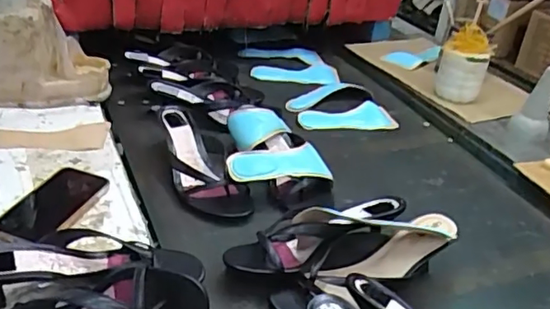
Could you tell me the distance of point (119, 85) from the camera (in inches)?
44.47

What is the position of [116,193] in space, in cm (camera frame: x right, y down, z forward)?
(-22.0, 5.4, 77.9)

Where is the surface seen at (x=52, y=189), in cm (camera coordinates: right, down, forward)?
(-50.0, 7.8, 125.2)

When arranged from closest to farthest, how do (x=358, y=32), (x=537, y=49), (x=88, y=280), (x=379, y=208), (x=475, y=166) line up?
(x=88, y=280), (x=379, y=208), (x=475, y=166), (x=358, y=32), (x=537, y=49)

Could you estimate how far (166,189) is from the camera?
2.833 feet

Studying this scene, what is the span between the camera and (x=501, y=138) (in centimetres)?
110.7

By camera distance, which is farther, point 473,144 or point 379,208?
point 473,144

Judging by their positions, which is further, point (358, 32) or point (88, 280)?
point (358, 32)

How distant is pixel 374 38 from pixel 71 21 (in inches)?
30.14

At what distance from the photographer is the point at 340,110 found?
3.747ft

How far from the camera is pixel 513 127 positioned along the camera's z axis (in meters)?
1.107

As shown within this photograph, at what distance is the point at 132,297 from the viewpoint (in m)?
0.520

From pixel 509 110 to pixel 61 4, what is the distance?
3.083ft

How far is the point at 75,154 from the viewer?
85.4 cm

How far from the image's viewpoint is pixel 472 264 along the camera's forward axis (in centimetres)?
79.0

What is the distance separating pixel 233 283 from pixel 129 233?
0.150 meters

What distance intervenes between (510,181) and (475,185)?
2.46 inches

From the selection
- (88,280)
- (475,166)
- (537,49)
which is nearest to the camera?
(88,280)

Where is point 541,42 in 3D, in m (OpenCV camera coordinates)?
(1.086, -0.458, 2.385)

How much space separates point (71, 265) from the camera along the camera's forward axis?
0.617 meters

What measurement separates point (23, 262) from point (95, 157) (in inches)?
11.54

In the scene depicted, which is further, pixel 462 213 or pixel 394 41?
pixel 394 41

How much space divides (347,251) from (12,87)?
0.635m
